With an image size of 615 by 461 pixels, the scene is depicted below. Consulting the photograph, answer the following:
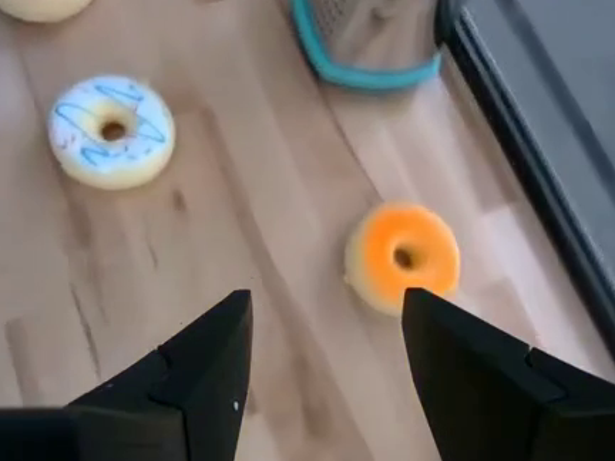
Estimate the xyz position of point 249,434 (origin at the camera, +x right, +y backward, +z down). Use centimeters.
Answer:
(-3.7, -29.5, 13.1)

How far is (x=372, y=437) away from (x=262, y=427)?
0.246ft

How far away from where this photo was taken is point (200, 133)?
1.149ft

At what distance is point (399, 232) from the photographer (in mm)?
331

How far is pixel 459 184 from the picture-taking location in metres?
0.389

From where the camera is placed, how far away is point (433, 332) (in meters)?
0.089

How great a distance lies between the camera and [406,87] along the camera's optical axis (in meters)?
0.407

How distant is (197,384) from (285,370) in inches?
10.25

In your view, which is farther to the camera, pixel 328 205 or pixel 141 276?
pixel 328 205

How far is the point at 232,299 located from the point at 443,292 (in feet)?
0.831

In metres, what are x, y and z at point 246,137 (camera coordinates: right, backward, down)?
(-0.047, -0.359, -0.072)

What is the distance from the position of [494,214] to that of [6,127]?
0.378m

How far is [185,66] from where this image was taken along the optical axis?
1.198 feet

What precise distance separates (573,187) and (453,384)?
37.4 cm

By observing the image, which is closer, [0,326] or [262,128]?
[0,326]

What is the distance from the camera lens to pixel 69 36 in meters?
0.350

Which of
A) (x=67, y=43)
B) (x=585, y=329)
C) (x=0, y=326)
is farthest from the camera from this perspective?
(x=585, y=329)

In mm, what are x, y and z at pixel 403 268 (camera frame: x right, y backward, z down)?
(68, -330, 27)

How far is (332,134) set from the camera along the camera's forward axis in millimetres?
377

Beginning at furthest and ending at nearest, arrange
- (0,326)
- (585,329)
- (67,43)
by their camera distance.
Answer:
(585,329)
(67,43)
(0,326)

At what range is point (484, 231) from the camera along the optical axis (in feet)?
1.250

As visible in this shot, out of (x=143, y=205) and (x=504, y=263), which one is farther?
(x=504, y=263)

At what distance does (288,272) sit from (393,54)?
0.188 m
